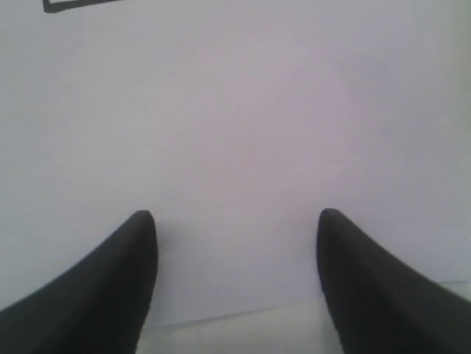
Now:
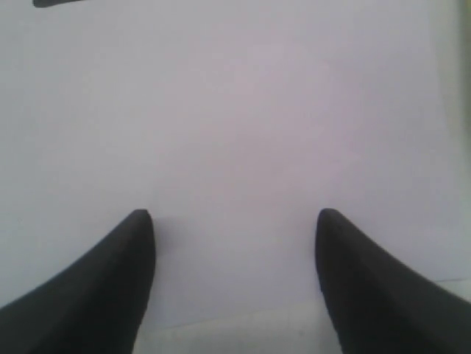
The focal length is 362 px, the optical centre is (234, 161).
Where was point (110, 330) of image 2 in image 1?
on the gripper
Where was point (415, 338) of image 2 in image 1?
on the gripper
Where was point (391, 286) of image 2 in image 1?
on the gripper
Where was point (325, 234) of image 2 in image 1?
on the gripper
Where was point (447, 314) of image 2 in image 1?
on the gripper
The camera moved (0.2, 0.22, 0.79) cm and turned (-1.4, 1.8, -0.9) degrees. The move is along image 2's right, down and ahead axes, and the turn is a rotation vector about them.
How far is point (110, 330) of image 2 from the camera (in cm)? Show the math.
Match in image 1: it moves with the camera, so can't triangulate
Depth by eye ≈ 8.5 cm
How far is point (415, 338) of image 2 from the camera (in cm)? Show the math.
Match in image 1: it moves with the camera, so can't triangulate
Depth by eye ≈ 5.9 cm
